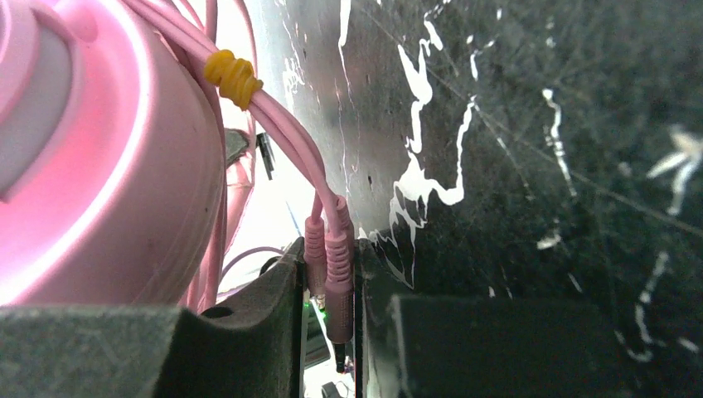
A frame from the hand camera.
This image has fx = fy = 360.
[INFO] the spot at x=70, y=187 distance from viewpoint: 9cm.
[INFO] the spot at x=177, y=27 rearward offset from the spot at x=154, y=369: 7cm.
[INFO] the spot at x=408, y=201 depth: 9cm.
[INFO] depth at the spot at x=339, y=269: 12cm.
[INFO] estimated depth of the spot at x=152, y=195: 9cm.
[INFO] the spot at x=438, y=196 depth: 8cm.
[INFO] distance the spot at x=339, y=269 to the spot at x=70, y=187: 8cm.
